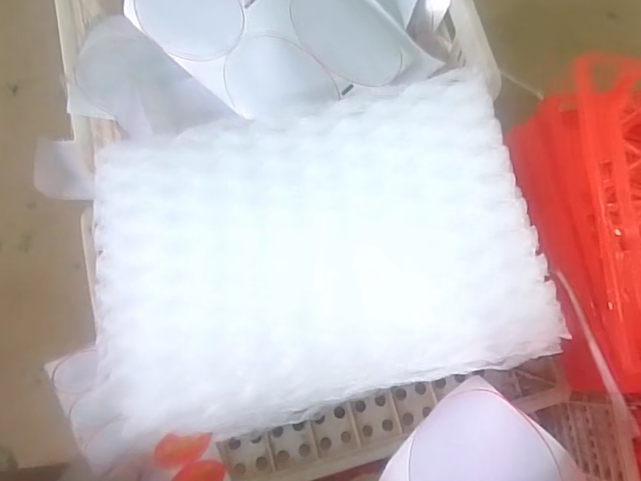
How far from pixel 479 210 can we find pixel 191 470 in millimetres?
399

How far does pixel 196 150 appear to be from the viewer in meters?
0.453

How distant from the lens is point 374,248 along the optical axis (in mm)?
416

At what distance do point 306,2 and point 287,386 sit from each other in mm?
510

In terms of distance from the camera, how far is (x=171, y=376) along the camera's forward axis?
386 mm

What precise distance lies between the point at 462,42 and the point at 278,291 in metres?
0.486

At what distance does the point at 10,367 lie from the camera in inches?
34.01

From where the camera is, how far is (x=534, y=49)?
1.025 meters

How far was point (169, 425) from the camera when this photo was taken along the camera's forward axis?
0.385 metres

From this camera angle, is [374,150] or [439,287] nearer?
[439,287]

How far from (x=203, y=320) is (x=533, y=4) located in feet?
3.454

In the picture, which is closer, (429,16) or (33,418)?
(429,16)

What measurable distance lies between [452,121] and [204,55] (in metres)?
0.360

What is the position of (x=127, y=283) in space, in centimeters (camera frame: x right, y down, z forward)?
(-15.6, 3.5, 40.8)

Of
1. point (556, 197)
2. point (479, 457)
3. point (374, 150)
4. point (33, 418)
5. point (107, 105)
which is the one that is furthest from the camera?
point (33, 418)

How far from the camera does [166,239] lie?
1.381ft

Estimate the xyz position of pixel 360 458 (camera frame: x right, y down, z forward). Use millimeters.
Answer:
(44, 241, 539)

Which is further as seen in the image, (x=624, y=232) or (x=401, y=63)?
(x=401, y=63)

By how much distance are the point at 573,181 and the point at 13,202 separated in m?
0.933

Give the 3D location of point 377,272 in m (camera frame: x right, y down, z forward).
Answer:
(0.048, 0.027, 0.409)

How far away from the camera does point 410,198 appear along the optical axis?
0.430 meters

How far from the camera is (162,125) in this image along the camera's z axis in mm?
573

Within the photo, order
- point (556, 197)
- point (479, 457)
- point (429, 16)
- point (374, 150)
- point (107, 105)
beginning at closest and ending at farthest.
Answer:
point (479, 457)
point (374, 150)
point (556, 197)
point (107, 105)
point (429, 16)
